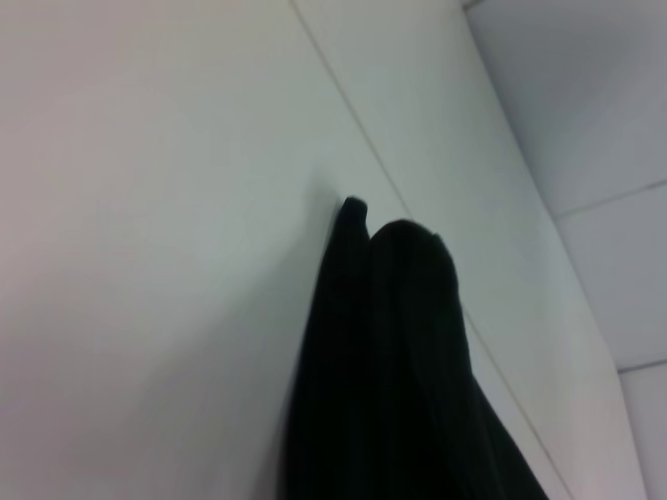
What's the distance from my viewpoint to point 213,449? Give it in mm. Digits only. 183
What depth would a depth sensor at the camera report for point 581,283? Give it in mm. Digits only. 1116
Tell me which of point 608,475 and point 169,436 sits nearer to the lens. point 169,436
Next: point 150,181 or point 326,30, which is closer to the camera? point 150,181
